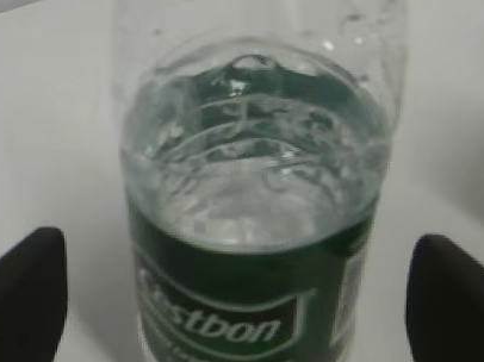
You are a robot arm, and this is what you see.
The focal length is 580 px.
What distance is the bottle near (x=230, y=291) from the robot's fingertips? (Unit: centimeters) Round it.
about 1cm
